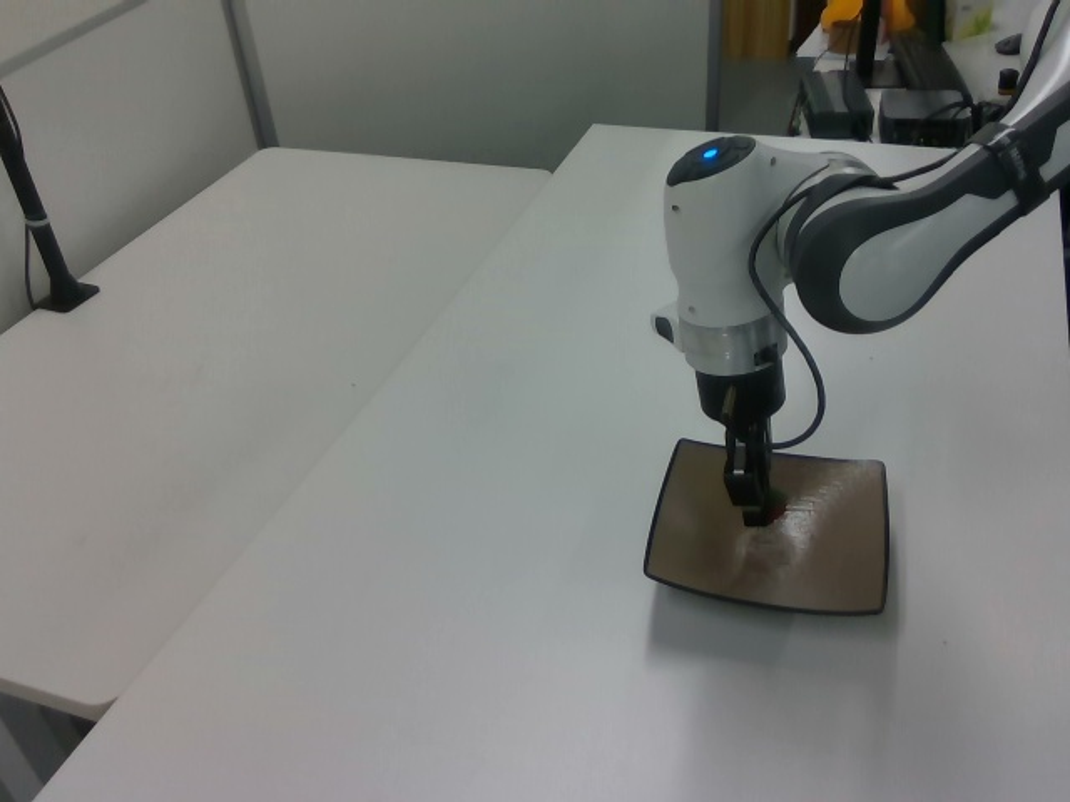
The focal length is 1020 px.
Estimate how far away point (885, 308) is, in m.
0.715
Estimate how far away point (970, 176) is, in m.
0.692
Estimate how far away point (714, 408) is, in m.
0.877
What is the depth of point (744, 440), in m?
0.882
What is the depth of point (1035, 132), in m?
0.686
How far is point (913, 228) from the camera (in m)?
0.698
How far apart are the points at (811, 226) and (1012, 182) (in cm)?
13.4
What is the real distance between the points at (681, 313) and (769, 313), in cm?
7.2
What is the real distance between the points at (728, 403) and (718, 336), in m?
0.071
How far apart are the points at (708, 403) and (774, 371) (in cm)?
6.3
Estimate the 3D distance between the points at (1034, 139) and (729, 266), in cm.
22.3
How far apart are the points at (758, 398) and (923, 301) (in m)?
0.171
